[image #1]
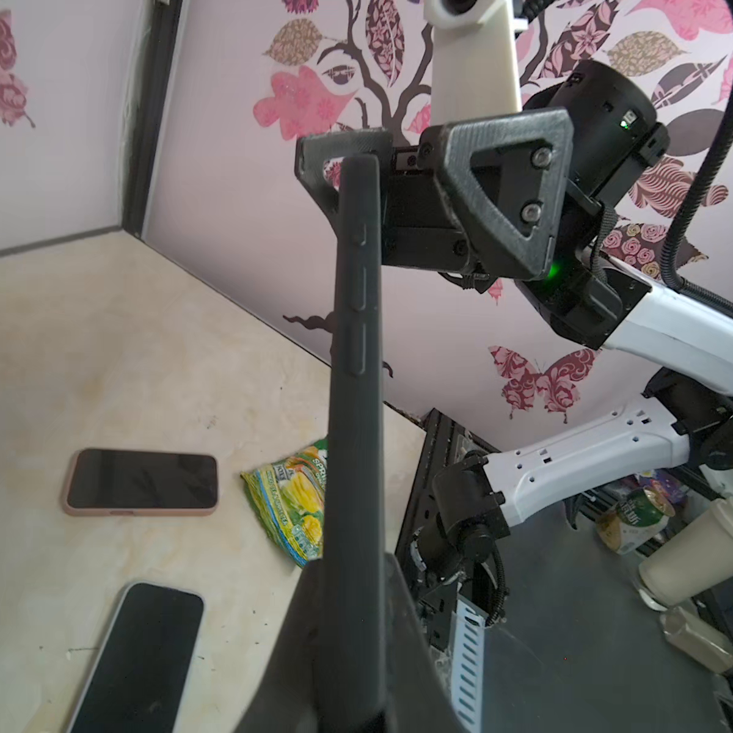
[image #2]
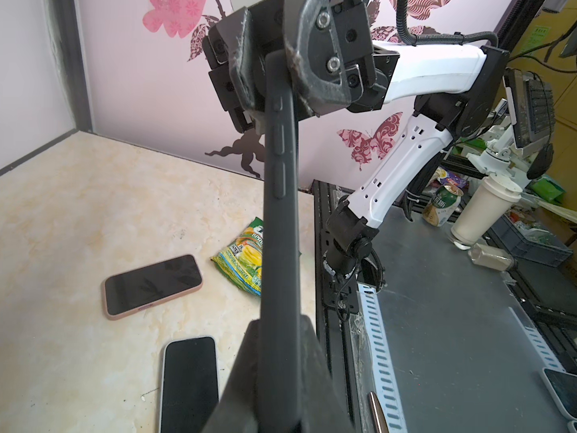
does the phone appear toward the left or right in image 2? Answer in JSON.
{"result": "left"}
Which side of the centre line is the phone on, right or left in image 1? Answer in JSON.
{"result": "left"}
